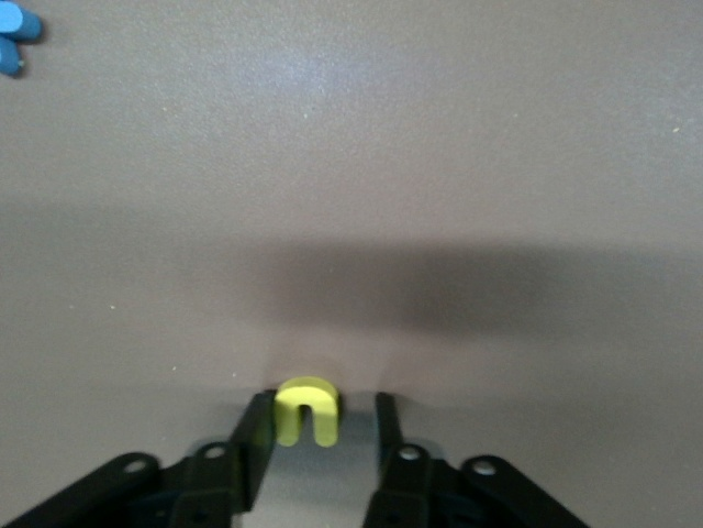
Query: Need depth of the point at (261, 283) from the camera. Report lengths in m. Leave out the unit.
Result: 0.151
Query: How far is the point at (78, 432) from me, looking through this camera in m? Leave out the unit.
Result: 0.167
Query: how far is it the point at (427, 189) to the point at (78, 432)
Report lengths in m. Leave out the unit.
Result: 0.164
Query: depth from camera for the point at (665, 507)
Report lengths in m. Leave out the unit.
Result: 0.161
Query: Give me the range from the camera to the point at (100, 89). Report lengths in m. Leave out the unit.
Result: 0.141
